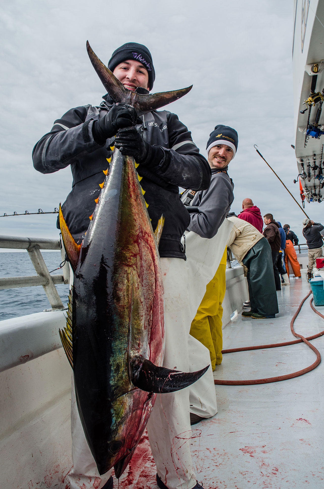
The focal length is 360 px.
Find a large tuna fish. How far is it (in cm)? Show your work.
Position in the image: (118, 306)
Endpoints: (89, 48), (115, 473)
Apparent size = √((115 - 89)² + (473 - 48)²) = 426 px
Real size ≈ 131.3 cm
Depth = focal length × real size / apparent size = 360 × 131.3 / 426 = 111.0 cm
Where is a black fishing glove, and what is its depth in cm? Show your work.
Position in the image: (137, 147)
Endpoints: (116, 134), (160, 161)
Apparent size = √((160 - 116)² + (161 - 134)²) = 52 px
Real size ≈ 17.9 cm
Depth = focal length × real size / apparent size = 360 × 17.9 / 52 = 123.9 cm
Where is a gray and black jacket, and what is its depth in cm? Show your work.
Position in the image: (153, 173)
Endpoints: (37, 143), (206, 188)
Apparent size = √((206 - 37)² + (188 - 143)²) = 175 px
Real size ≈ 68.7 cm
Depth = focal length × real size / apparent size = 360 × 68.7 / 175 = 141.3 cm
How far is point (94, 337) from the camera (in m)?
1.067
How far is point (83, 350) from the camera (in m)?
1.072
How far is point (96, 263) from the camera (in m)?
1.125
